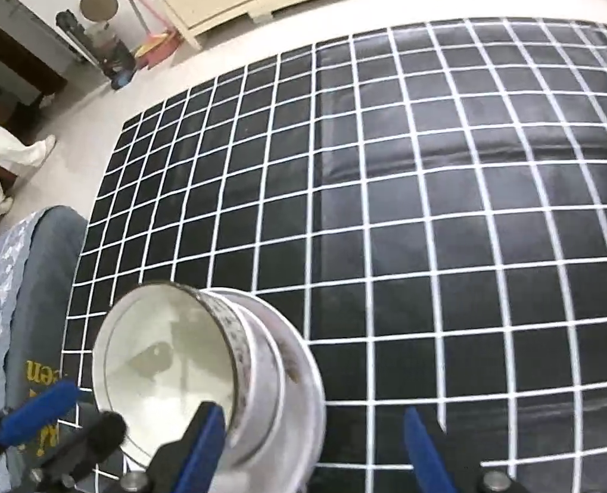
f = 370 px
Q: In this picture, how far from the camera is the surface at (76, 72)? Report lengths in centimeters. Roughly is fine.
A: 254
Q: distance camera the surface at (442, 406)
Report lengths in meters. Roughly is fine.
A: 0.22
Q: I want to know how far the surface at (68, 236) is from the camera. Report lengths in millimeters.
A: 650
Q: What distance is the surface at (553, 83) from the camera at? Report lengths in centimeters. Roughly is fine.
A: 29
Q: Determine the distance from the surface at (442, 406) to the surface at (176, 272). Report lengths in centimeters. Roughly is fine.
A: 28
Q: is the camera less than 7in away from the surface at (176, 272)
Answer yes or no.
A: No
